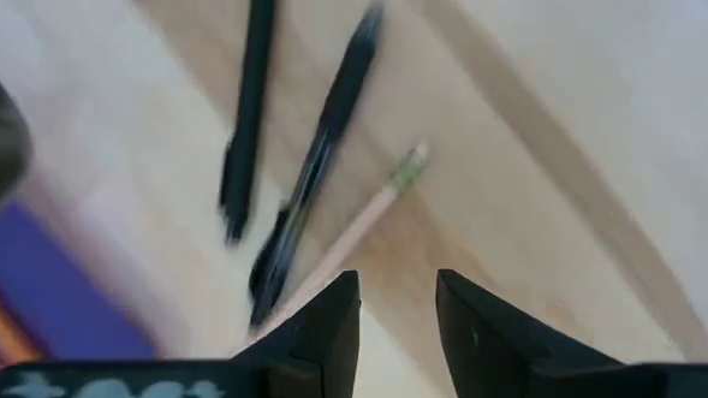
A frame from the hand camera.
**Question:** Which way, leftward or rightward in the camera's view, must the black pen at (275, 257) be slid to knock into the pale pencil at (404, 176)?
**Answer:** rightward

**Question:** If a vertical crop line were drawn between the black pen at (275, 257) and the pale pencil at (404, 176), which side, right or left, should you keep to retain the pale pencil at (404, 176)?
**Answer:** right

**Question:** In a coordinate system for this image where y increases upward, would the black pen at (275, 257) get a higher y value than the pale pencil at (404, 176)?
**Answer:** no

